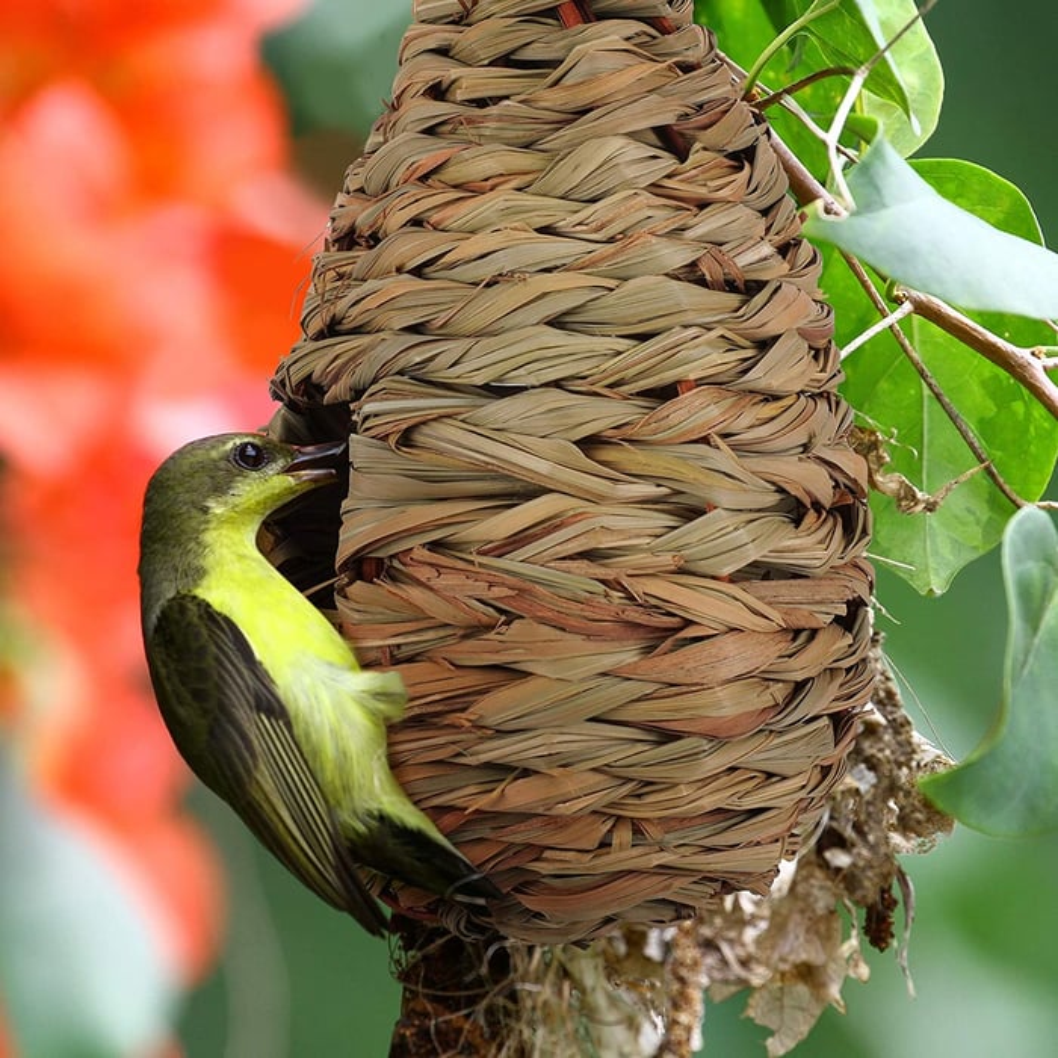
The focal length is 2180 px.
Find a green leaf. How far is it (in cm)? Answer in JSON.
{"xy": [927, 420], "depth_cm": 39.5}
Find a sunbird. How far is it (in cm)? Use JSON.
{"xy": [275, 683], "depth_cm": 30.9}
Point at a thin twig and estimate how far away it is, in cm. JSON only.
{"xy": [933, 384], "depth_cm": 35.0}
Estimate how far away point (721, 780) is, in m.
0.305
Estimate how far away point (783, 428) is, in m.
0.311
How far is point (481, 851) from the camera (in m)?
0.306
